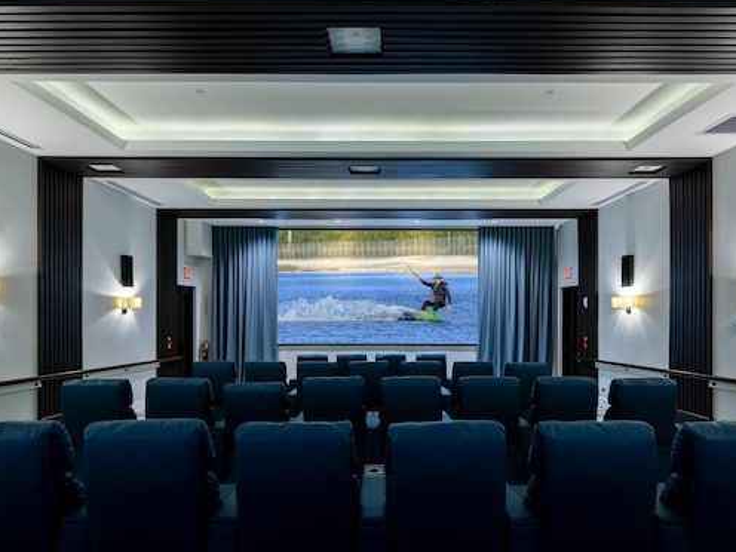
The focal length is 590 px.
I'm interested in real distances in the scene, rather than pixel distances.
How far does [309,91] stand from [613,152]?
2956 millimetres

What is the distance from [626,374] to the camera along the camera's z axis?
7.55 meters

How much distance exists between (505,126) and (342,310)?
5796 millimetres

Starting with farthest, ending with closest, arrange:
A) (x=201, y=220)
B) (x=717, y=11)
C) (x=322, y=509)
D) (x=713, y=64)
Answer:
(x=201, y=220)
(x=713, y=64)
(x=717, y=11)
(x=322, y=509)

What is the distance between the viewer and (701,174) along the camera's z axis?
5.85m

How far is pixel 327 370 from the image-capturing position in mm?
5455

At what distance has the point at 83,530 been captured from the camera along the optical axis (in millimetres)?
2312

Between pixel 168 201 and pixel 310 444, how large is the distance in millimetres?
6643

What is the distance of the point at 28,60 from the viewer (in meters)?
3.43

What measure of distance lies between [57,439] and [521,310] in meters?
9.17

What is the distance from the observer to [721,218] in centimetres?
551

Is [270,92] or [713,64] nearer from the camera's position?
[713,64]

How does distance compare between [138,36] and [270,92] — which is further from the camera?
[270,92]

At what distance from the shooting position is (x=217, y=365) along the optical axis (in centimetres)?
581

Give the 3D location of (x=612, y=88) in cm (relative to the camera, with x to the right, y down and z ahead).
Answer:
(195, -150, 466)

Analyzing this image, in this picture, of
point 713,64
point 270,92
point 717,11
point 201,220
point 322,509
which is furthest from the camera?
point 201,220

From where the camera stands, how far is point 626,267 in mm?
7463

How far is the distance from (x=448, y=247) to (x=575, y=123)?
5412 millimetres

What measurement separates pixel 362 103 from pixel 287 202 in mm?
3562

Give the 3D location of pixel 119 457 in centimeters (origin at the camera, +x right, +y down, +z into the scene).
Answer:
(-93, 68, 221)

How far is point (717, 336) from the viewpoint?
5.55 m

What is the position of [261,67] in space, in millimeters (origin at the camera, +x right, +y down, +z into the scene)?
(-646, -1271, 3587)
